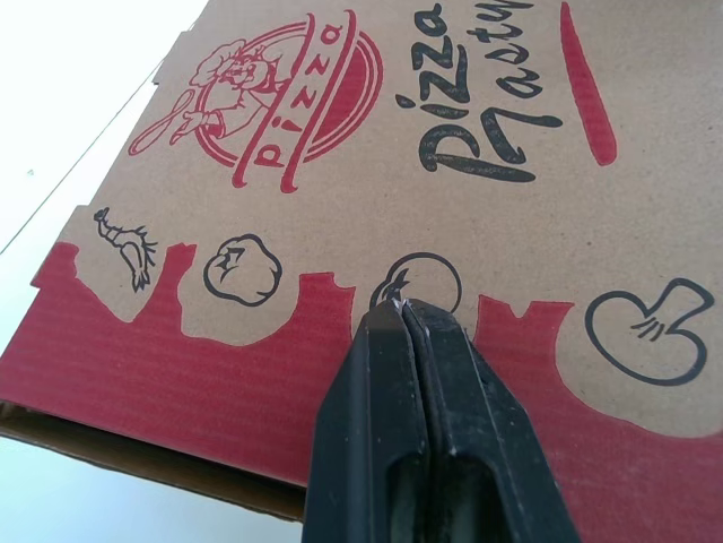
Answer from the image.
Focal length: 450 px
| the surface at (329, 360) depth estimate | 10 cm |
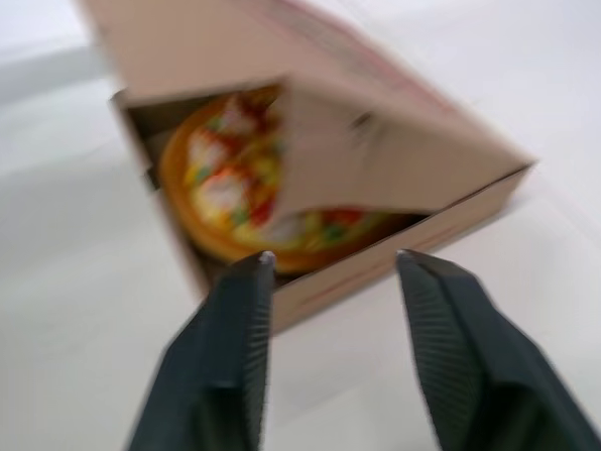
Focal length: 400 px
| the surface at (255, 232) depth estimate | 23 cm |
